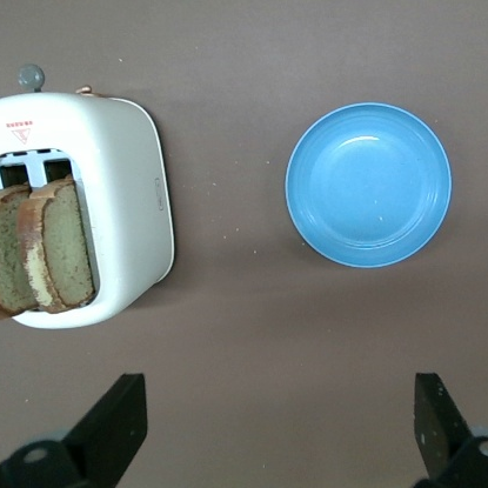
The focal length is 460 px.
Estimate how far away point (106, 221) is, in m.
0.42
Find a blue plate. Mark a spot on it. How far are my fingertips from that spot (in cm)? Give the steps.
Where the fingertips would meet: pixel (282, 383), depth ≈ 16.4 cm
Blue plate: pixel (368, 182), depth ≈ 56.3 cm
Forward = object depth − fingertip depth = 56.3 − 16.4 = 39.9 cm
Right of the fingertips ≈ 8.2 cm
Down from the fingertips ≈ -9.7 cm
Straight-line distance = √(forward² + right² + down²) = √(39.9² + 8.2² + (-9.7)²) = 41.9 cm
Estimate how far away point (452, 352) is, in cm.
60.3
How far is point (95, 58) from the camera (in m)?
0.55
